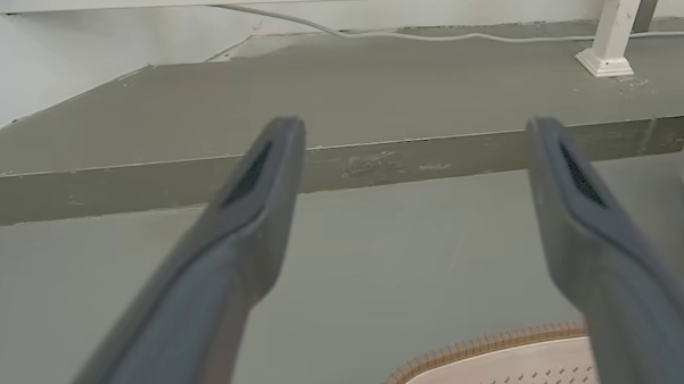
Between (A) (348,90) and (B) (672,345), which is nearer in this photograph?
(B) (672,345)

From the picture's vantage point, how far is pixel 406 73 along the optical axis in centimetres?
85.0

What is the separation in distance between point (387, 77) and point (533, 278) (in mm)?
369

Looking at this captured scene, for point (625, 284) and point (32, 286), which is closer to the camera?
point (625, 284)

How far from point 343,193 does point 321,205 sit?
0.114 feet

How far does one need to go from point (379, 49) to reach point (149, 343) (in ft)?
2.882

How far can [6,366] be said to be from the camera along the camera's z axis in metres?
0.585

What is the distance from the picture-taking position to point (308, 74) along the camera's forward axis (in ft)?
2.774

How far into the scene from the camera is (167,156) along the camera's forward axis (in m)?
0.701

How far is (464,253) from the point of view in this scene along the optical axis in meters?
0.676

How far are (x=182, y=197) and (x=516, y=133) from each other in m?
0.443

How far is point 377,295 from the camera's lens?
63.6 cm

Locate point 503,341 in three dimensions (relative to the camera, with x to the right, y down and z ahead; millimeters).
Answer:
(122, 112, 430)

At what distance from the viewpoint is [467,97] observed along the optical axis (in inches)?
31.47

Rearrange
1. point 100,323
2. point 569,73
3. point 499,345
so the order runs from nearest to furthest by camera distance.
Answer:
point 499,345 < point 100,323 < point 569,73

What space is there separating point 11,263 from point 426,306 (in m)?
0.470

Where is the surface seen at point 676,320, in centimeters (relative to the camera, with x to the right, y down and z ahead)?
(4.2, 1.6, 6.8)

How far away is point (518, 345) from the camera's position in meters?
0.432

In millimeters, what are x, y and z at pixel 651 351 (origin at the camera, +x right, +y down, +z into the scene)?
(38, 20, 67)

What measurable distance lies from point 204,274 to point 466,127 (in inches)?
27.47

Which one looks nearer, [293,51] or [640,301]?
[640,301]

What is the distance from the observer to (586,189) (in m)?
0.089

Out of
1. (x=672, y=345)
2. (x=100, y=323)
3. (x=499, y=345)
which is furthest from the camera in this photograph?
(x=100, y=323)
